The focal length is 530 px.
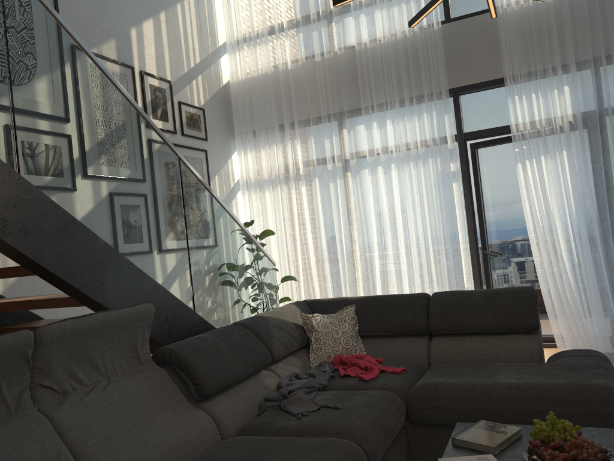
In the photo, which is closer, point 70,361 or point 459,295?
point 70,361

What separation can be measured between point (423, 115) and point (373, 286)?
173 centimetres

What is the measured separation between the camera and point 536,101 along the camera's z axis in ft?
15.0

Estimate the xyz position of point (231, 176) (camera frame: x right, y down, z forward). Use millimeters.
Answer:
(-821, -585, 5800)

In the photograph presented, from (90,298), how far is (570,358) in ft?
8.22

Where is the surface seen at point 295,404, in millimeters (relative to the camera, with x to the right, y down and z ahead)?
(-52, 819, 2508)

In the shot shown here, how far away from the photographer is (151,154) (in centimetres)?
287

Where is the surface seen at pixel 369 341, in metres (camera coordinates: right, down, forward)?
(0.41, 0.73, 3.51)

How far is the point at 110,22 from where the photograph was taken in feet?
14.2

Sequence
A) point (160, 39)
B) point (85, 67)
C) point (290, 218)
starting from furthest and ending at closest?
point (290, 218) → point (160, 39) → point (85, 67)

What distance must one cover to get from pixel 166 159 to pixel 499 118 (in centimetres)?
335

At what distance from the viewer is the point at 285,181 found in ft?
18.5

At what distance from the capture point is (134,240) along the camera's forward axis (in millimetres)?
2679

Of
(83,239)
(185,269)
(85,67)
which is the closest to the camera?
(83,239)

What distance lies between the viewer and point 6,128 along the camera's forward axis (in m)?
2.10

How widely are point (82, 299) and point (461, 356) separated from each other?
215cm

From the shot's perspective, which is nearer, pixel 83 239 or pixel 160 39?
pixel 83 239

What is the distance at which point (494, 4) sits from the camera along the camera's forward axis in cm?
209

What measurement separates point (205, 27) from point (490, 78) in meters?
2.96

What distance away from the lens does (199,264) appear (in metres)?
3.16

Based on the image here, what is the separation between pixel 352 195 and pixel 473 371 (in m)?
2.84

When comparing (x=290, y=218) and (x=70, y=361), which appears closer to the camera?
(x=70, y=361)

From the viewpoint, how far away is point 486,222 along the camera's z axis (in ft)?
17.2
